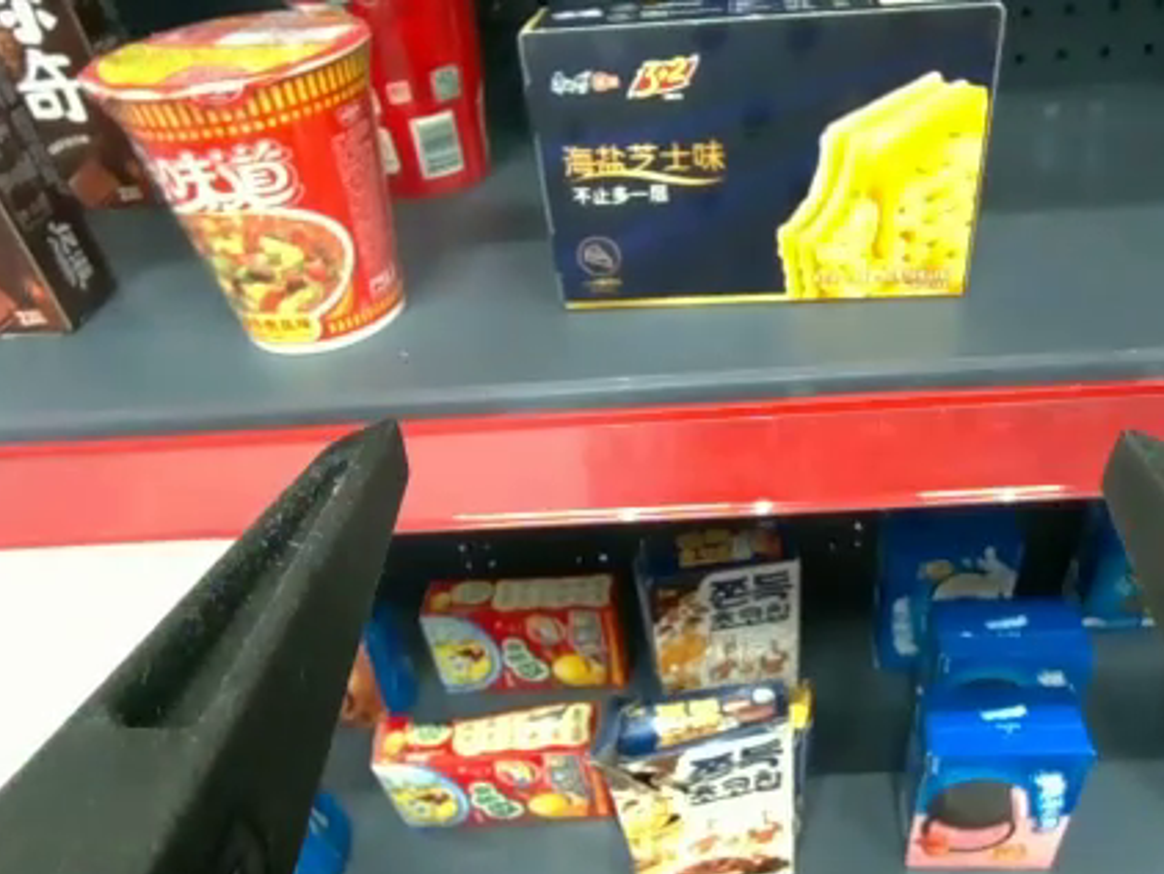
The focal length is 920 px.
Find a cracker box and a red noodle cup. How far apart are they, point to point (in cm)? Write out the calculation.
Cracker box: pixel (759, 141), depth ≈ 31.6 cm
Red noodle cup: pixel (233, 95), depth ≈ 28.3 cm
Gap across the image ≈ 16.7 cm
Depth gap = 31.6 − 28.3 = 3.3 cm
Straight-line distance = √(gap across the image² + depth gap²) = √(16.7² + 3.3²) = 17.0 cm
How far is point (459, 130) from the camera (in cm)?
44.3
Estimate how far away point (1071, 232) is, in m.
0.392
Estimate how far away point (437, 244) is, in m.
0.414
